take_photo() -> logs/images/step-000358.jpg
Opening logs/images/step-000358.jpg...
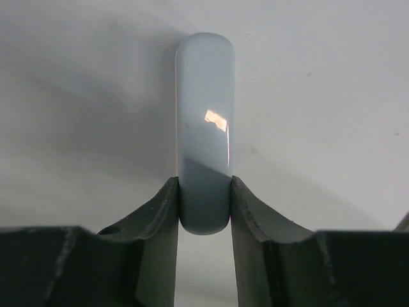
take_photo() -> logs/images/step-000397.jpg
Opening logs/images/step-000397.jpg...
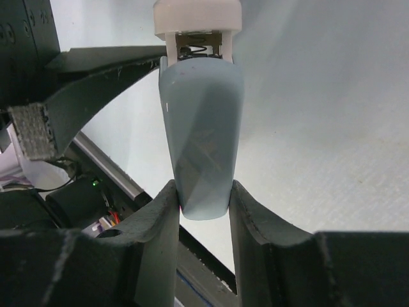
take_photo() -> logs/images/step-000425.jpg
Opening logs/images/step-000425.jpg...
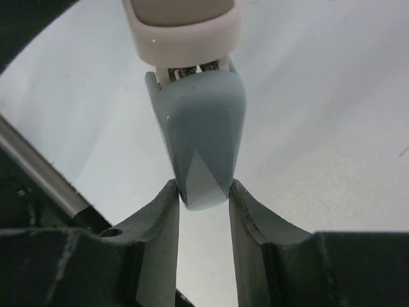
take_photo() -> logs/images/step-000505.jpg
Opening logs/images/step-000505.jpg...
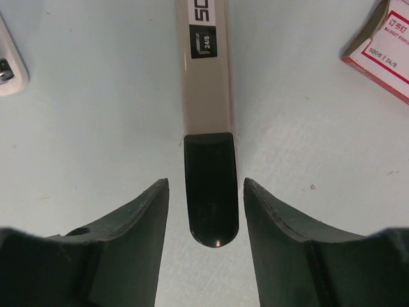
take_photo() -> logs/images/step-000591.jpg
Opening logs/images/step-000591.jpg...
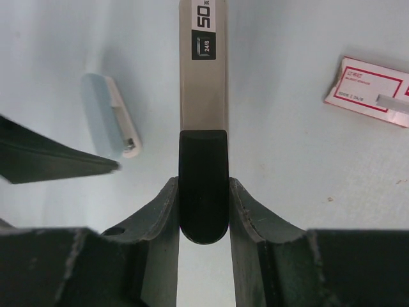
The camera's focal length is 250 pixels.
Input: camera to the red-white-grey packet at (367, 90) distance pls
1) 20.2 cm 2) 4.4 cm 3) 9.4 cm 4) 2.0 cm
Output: 1)
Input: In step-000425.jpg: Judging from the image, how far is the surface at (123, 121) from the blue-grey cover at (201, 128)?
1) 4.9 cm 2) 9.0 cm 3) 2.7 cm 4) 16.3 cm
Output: 4)
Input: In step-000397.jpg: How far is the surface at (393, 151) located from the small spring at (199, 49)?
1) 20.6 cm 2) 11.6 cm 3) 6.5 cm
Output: 2)
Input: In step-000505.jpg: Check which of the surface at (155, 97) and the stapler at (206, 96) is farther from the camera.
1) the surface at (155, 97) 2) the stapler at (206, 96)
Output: 1)
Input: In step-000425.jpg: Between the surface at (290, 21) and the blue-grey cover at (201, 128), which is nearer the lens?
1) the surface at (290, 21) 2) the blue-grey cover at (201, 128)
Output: 2)
